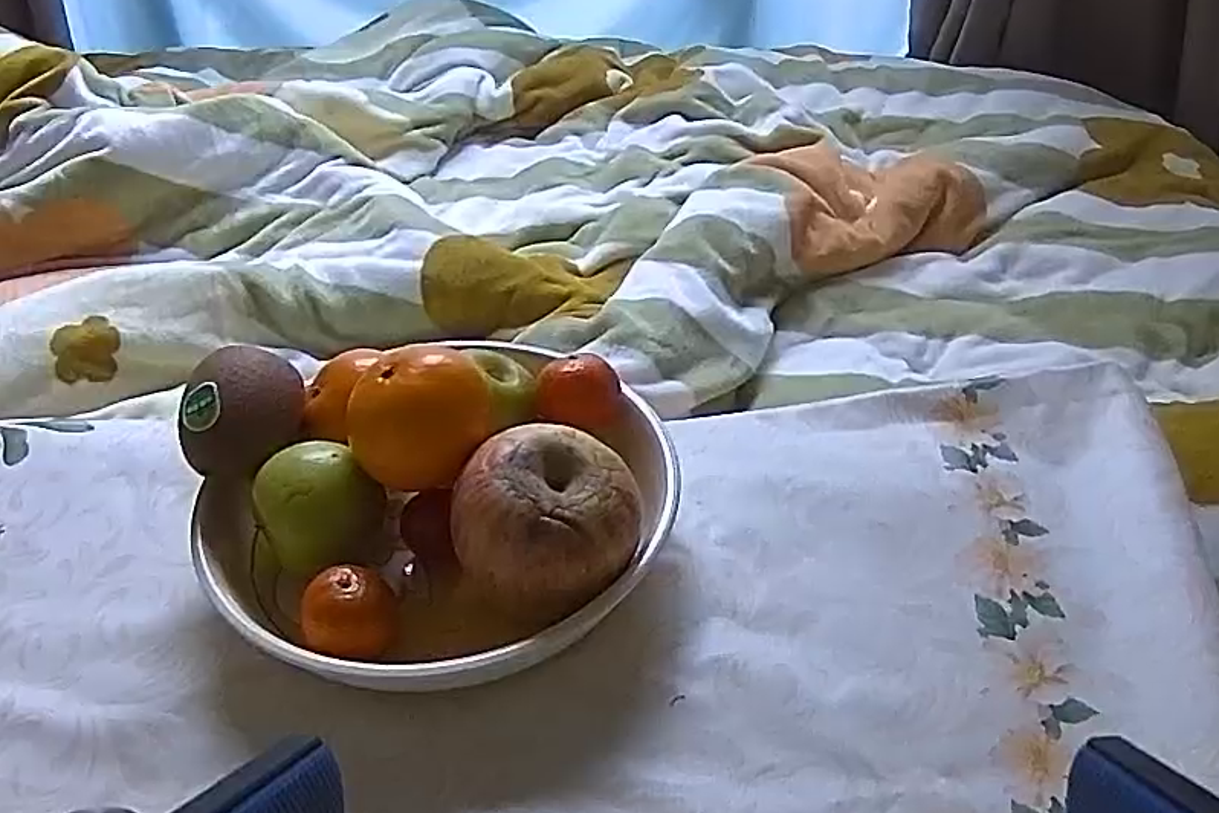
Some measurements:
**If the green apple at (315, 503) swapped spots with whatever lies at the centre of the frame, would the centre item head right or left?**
left

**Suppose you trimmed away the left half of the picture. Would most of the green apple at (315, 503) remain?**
no

